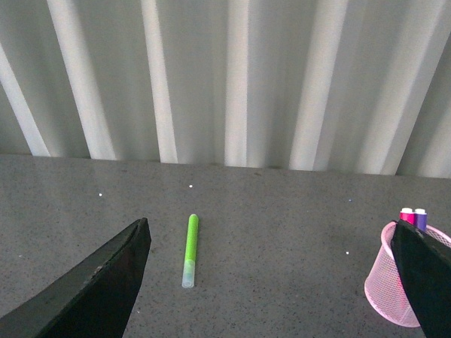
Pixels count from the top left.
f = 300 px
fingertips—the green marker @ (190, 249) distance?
About 364 mm

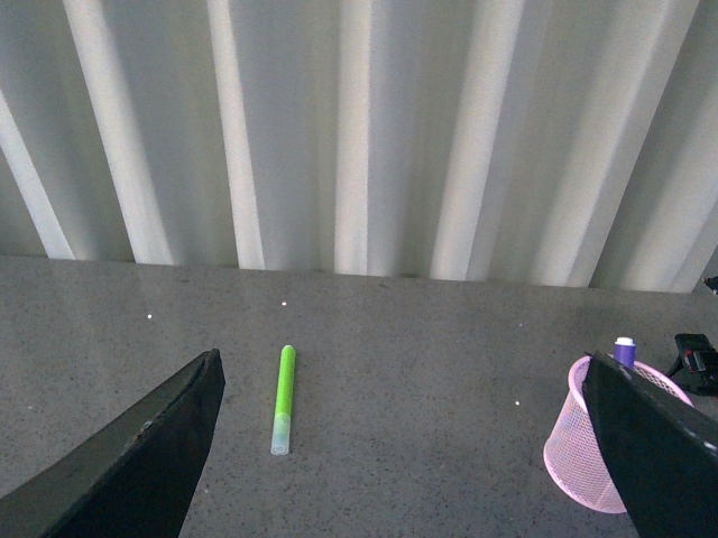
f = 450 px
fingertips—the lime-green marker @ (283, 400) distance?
About 364 mm

